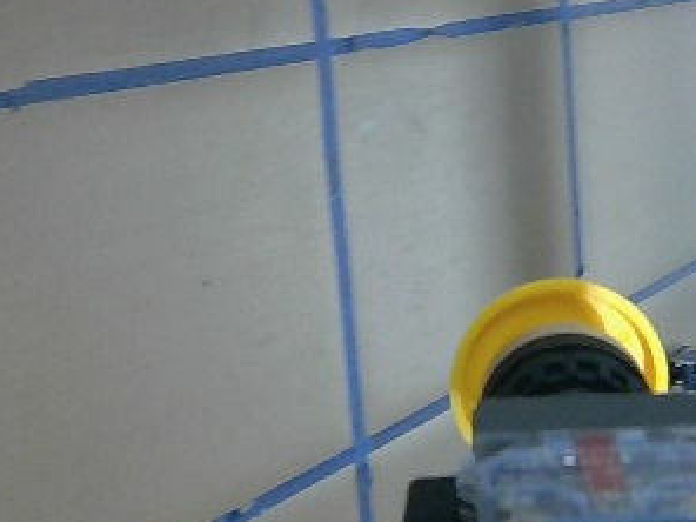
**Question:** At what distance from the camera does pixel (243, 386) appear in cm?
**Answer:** Approx. 60.6 cm.

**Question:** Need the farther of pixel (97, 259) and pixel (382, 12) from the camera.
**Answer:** Pixel (382, 12).

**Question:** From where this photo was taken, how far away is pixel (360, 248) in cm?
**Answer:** Approx. 65.7 cm.

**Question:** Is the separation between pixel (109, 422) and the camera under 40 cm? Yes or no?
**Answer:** No.

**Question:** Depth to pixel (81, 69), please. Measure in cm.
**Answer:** Approx. 52.0 cm.

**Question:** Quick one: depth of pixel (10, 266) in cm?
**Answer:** Approx. 50.8 cm.

